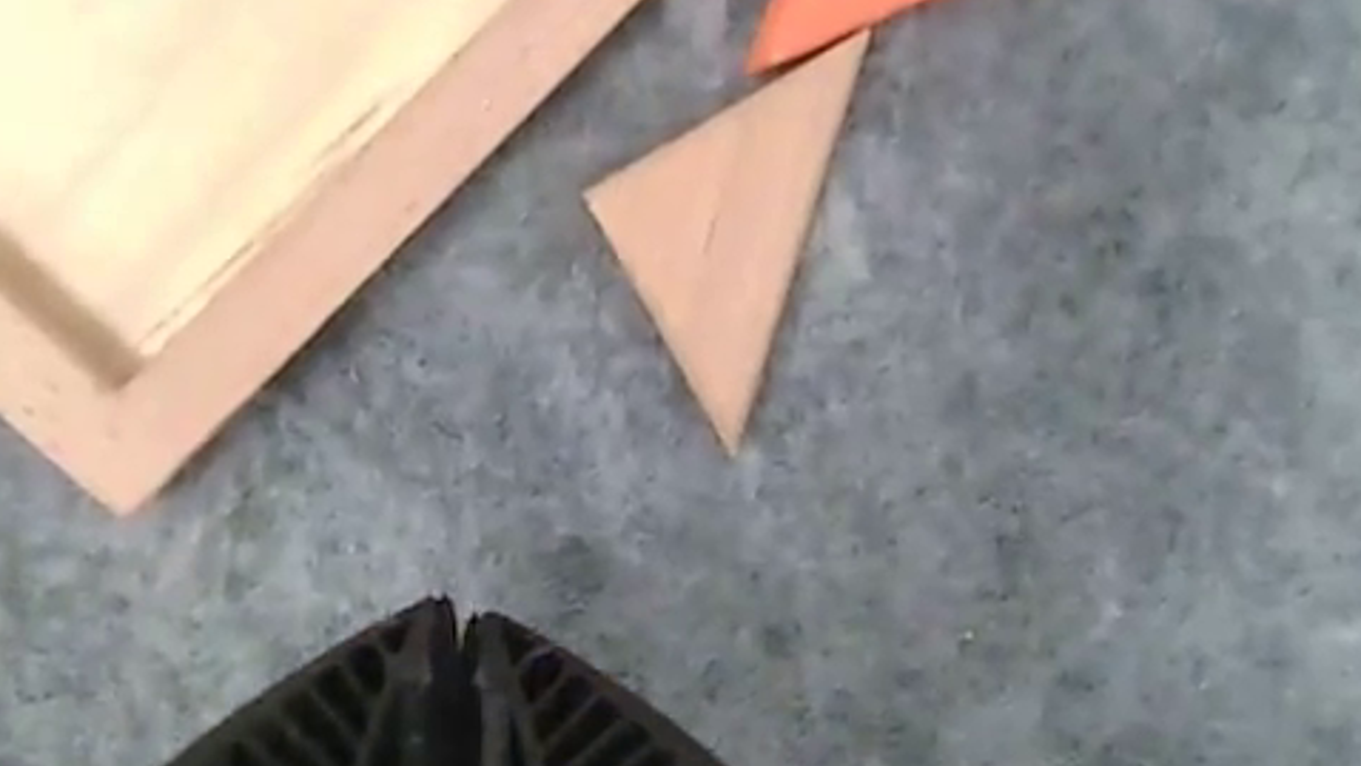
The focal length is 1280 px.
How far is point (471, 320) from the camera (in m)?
0.15
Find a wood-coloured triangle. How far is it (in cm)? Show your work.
Location: (741, 229)
Opposite edges: (603, 180), (804, 243)
Apparent size = √((804 - 603)² + (243 - 180)²) = 211 px
Actual size ≈ 2.4 cm
Distance from the camera = focal length × actual size / apparent size = 1280 × 2.4 / 211 = 14.6 cm
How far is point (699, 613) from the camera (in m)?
0.16
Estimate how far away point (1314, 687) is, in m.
0.17
